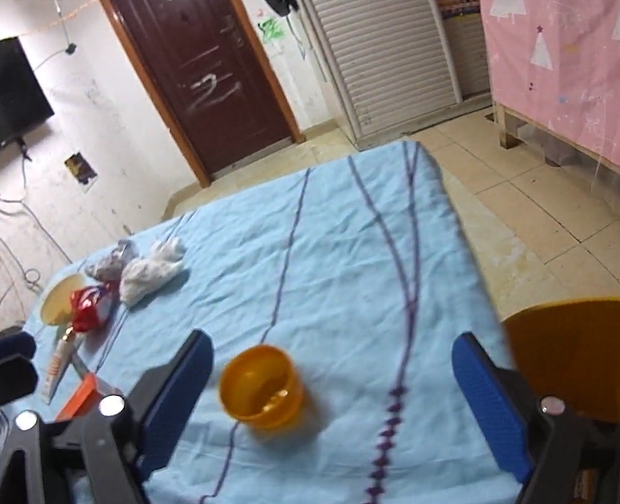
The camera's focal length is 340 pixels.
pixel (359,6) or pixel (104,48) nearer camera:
pixel (359,6)
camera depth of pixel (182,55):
2.07 m
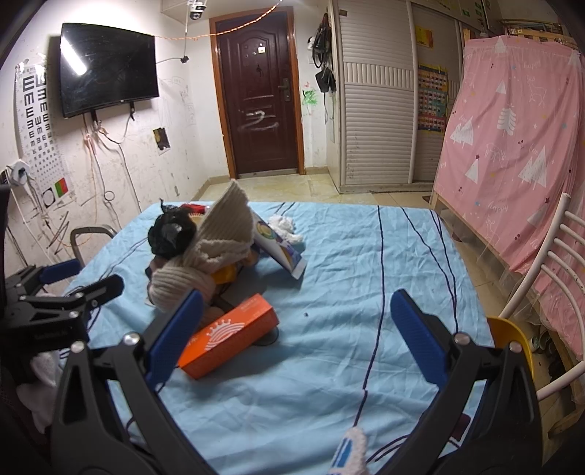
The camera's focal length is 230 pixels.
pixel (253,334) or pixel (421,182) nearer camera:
pixel (253,334)
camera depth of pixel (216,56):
1.79 m
